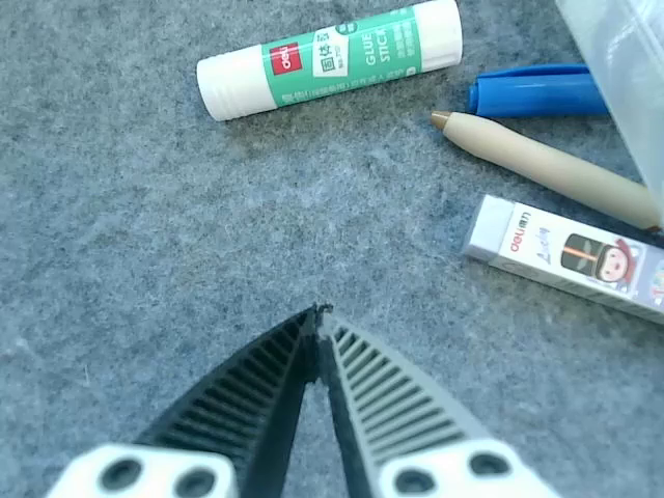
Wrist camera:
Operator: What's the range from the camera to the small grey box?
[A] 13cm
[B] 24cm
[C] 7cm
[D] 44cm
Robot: [A]
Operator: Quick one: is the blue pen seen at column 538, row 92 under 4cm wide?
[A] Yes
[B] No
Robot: [A]
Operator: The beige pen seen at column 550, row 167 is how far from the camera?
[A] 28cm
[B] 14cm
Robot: [B]
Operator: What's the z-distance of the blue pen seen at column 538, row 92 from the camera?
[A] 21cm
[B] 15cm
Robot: [B]
